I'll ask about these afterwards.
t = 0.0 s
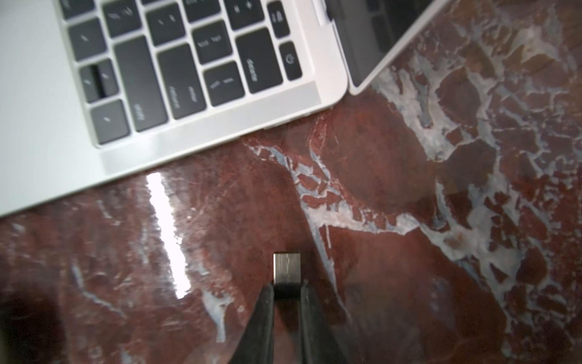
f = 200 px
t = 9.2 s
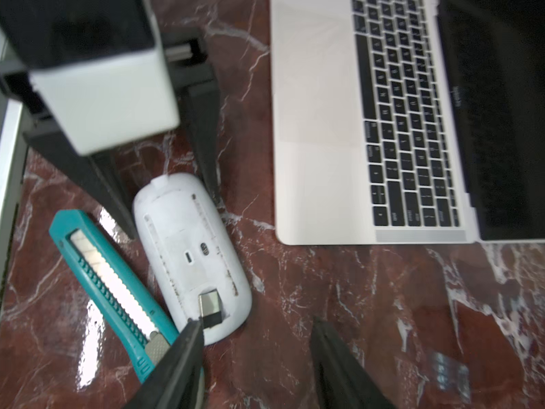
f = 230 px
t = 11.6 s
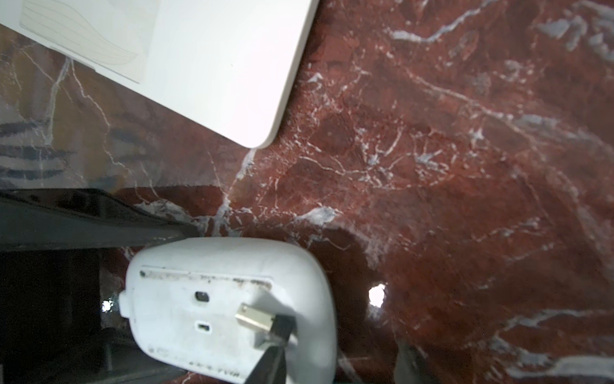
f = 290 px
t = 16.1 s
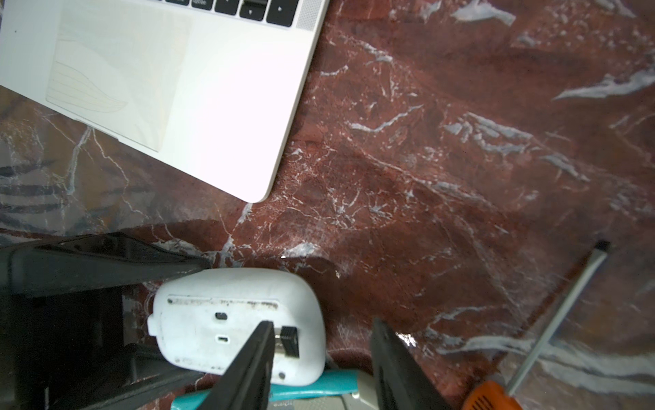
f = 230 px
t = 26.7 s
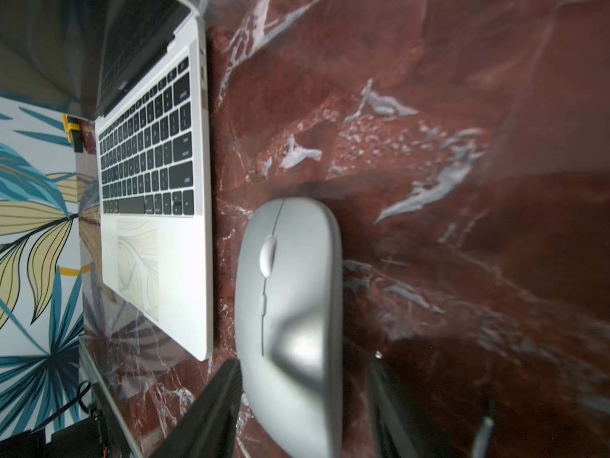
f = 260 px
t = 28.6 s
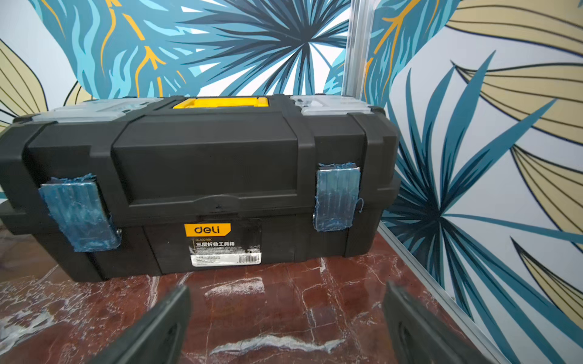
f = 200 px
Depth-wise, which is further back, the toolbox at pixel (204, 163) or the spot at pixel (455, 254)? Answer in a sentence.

Of the two, the toolbox at pixel (204, 163) and the spot at pixel (455, 254), the farther is the spot at pixel (455, 254).

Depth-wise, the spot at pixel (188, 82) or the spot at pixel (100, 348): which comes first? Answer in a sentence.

Between the spot at pixel (100, 348) and the spot at pixel (188, 82), the nearer to the camera turns out to be the spot at pixel (100, 348).

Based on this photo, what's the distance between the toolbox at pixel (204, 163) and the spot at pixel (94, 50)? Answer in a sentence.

Measured in 3D, the distance from the toolbox at pixel (204, 163) to the spot at pixel (94, 50) is 362 mm.

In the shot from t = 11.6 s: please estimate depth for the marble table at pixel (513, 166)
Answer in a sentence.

The camera is separated from the marble table at pixel (513, 166) by 87 mm.

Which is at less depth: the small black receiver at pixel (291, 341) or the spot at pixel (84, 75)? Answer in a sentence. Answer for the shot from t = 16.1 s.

Between the small black receiver at pixel (291, 341) and the spot at pixel (84, 75), the one closer to the camera is the small black receiver at pixel (291, 341).

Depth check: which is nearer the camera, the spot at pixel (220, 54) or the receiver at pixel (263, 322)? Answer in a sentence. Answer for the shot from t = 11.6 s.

Looking at the spot at pixel (220, 54) and the receiver at pixel (263, 322), the camera sits closer to the receiver at pixel (263, 322).

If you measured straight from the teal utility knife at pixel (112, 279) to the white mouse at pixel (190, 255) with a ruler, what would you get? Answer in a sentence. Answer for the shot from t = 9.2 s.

The straight-line distance between the teal utility knife at pixel (112, 279) and the white mouse at pixel (190, 255) is 57 mm.

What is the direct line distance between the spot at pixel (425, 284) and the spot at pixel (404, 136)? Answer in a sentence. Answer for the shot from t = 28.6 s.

The spot at pixel (425, 284) and the spot at pixel (404, 136) are 214 mm apart.

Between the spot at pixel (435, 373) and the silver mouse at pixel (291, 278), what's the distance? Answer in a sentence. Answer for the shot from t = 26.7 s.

The 3D distance between the spot at pixel (435, 373) and the silver mouse at pixel (291, 278) comes to 58 mm.

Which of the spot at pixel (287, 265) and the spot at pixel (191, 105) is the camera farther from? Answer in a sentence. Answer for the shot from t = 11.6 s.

Of the spot at pixel (287, 265) and the spot at pixel (191, 105), the one farther from the camera is the spot at pixel (191, 105).

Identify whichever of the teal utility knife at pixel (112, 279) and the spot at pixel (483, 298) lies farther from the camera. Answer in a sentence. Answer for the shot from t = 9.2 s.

Between the teal utility knife at pixel (112, 279) and the spot at pixel (483, 298), the more distant from the lens is the spot at pixel (483, 298).

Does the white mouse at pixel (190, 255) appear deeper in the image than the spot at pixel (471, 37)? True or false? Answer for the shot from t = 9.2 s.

false

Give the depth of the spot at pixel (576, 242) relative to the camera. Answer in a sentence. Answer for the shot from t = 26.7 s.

The depth at the spot at pixel (576, 242) is 64 mm.

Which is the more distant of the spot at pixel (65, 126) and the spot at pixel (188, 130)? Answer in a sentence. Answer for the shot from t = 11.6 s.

Comparing how far the spot at pixel (65, 126) and the spot at pixel (188, 130) are from the camera, the farther is the spot at pixel (65, 126).

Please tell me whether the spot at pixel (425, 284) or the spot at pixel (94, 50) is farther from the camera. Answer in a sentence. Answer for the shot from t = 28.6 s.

Between the spot at pixel (425, 284) and the spot at pixel (94, 50), the object deeper in the scene is the spot at pixel (94, 50).

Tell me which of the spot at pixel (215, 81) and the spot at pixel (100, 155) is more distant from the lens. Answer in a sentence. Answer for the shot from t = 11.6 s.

Ranking the spot at pixel (215, 81) and the spot at pixel (100, 155) by depth, the farther comes out as the spot at pixel (100, 155).

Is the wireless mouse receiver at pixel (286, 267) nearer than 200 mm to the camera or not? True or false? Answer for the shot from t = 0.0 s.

true

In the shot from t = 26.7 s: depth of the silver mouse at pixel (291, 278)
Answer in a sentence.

Measured from the camera, the silver mouse at pixel (291, 278) is 100 mm away.

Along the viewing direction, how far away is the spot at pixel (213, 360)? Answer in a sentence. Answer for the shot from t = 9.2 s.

The camera's distance to the spot at pixel (213, 360) comes out to 169 mm.

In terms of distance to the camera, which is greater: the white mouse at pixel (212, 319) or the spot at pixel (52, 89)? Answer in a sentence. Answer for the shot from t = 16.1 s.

Ranking the white mouse at pixel (212, 319) and the spot at pixel (52, 89) by depth, the farther comes out as the spot at pixel (52, 89).

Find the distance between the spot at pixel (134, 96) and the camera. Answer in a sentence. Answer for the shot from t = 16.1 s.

The spot at pixel (134, 96) appears at a camera distance of 162 mm.

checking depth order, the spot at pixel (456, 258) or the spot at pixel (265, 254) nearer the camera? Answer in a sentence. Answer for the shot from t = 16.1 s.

When the spot at pixel (456, 258) and the spot at pixel (265, 254) are compared by distance to the camera, the closer is the spot at pixel (456, 258).

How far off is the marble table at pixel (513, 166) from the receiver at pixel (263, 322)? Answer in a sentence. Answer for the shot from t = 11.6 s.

As the crow flies, the receiver at pixel (263, 322) to the marble table at pixel (513, 166) is 97 mm.

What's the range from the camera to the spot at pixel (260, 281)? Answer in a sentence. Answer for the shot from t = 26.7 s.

From where the picture was taken, the spot at pixel (260, 281) is about 108 mm away.

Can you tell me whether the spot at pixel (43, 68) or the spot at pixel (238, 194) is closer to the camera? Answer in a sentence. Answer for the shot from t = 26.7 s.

Looking at the spot at pixel (43, 68) and the spot at pixel (238, 194), the camera sits closer to the spot at pixel (238, 194).

